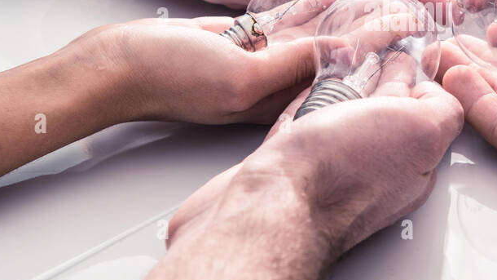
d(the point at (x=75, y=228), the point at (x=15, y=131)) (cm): 4.9
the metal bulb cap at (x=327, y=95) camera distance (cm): 53.7
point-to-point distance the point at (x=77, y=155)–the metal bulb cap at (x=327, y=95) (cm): 13.0
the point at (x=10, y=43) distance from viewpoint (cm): 65.7
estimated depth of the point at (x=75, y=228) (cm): 55.4
